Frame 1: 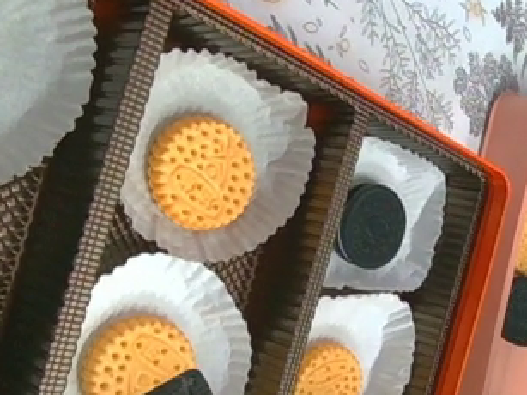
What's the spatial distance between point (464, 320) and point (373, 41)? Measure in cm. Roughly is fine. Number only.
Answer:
16
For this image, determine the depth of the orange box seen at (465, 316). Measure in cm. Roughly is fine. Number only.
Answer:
39
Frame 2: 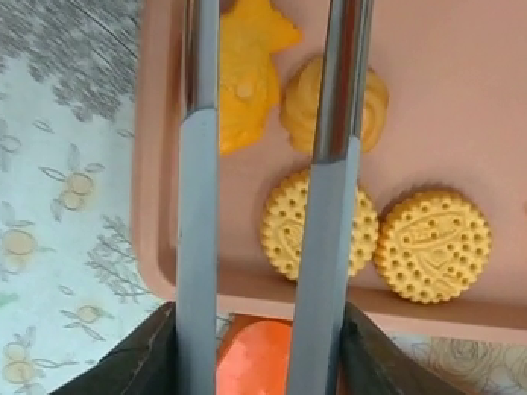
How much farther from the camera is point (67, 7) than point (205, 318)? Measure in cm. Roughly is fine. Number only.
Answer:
14
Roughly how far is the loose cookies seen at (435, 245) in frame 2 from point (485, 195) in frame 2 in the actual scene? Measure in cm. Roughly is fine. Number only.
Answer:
3
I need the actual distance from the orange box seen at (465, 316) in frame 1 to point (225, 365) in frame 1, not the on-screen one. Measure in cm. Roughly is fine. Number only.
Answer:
14
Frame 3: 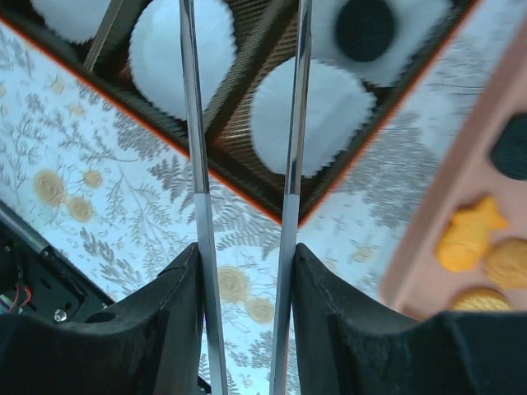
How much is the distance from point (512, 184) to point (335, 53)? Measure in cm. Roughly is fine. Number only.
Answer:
16
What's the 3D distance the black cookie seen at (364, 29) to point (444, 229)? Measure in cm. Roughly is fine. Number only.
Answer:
16
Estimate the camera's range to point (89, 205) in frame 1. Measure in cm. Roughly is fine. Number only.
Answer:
28
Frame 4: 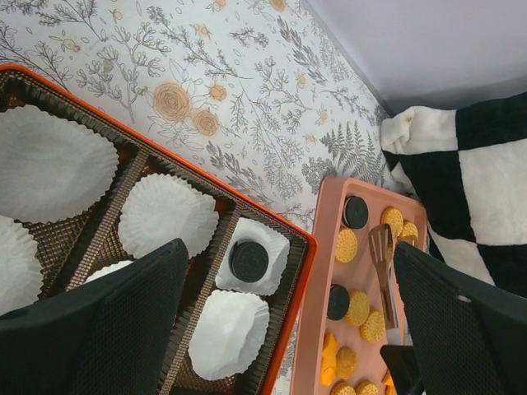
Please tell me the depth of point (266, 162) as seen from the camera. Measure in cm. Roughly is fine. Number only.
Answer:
44
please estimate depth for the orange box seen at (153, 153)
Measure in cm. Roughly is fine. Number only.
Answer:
31
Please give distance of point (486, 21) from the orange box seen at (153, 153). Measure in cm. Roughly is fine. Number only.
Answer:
43
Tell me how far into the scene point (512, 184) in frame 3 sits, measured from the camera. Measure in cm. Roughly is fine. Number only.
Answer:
27
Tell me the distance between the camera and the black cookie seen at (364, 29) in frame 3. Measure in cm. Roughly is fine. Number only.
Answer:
26
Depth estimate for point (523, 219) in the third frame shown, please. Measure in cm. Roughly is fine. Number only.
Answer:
27
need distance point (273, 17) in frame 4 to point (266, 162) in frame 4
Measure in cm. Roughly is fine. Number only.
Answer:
19
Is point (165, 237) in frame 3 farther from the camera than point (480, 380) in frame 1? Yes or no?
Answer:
No
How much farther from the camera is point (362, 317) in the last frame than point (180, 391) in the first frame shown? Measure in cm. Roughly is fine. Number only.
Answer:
35
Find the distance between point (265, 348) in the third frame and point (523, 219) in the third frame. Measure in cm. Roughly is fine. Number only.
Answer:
26
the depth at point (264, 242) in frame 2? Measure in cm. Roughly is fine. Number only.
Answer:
26
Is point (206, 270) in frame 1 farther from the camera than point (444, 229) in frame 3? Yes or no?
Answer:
Yes
